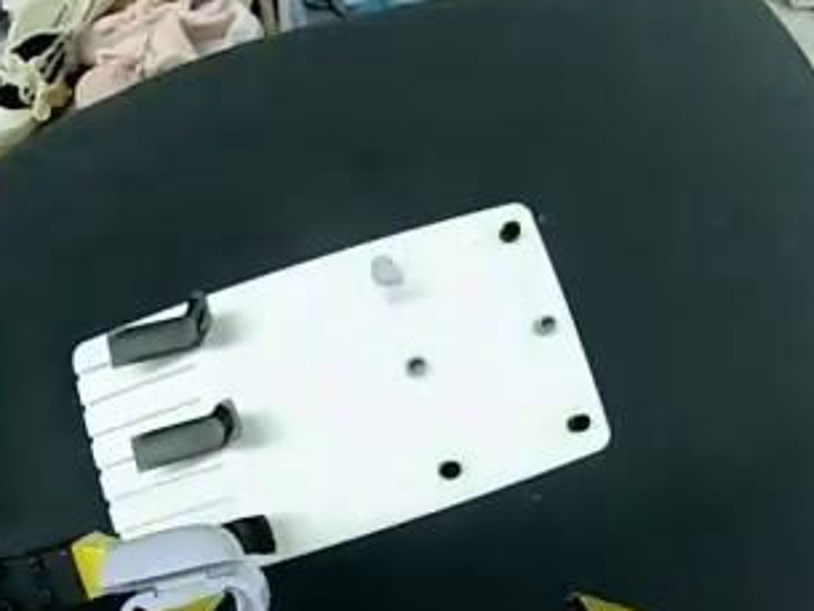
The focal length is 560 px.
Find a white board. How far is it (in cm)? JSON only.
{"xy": [388, 361], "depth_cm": 31.8}
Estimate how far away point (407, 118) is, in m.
0.34
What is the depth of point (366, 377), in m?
0.32
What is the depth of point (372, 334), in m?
0.32
